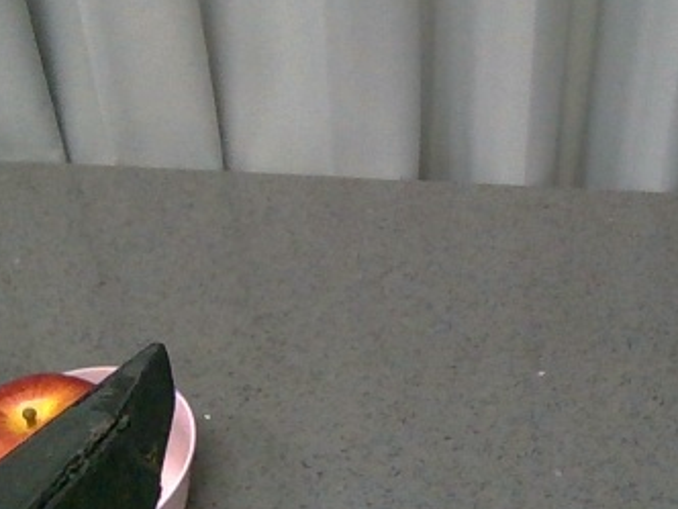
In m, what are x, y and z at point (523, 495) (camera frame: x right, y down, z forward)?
(0.099, 0.128, 0.438)

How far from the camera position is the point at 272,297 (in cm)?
58.7

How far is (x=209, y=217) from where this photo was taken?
67.4 centimetres

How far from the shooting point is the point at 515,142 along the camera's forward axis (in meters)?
0.689

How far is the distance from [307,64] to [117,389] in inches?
23.66

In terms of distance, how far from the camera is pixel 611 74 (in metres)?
0.674

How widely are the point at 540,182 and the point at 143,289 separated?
13.73 inches

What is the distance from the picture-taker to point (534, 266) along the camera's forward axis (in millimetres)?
601

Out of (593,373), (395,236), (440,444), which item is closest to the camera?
(440,444)

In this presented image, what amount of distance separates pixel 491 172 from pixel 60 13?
0.388 meters

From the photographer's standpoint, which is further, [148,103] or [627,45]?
[148,103]

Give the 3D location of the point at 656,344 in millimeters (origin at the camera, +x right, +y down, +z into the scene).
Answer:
(209, 59, 523)

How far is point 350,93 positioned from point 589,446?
350 mm

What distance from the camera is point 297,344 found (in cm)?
54.8

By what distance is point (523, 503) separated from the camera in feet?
1.421

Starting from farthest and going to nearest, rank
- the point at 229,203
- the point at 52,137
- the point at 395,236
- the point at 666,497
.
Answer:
the point at 52,137 → the point at 229,203 → the point at 395,236 → the point at 666,497

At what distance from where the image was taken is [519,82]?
65.5 cm

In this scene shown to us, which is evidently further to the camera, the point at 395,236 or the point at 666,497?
the point at 395,236

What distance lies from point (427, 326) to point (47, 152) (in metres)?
0.406

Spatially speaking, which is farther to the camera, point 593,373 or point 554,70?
point 554,70

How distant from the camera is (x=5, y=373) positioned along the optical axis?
1.793 ft

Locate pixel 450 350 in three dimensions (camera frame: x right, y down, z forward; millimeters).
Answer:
(73, 62, 532)

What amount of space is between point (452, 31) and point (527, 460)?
365 millimetres
